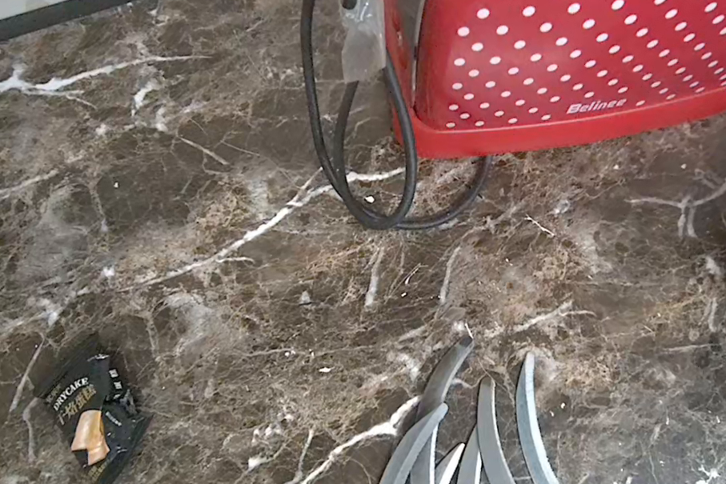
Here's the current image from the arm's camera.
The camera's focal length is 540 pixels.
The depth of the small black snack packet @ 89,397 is 33.8 centimeters.
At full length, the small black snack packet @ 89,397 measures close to 7.7 centimeters.
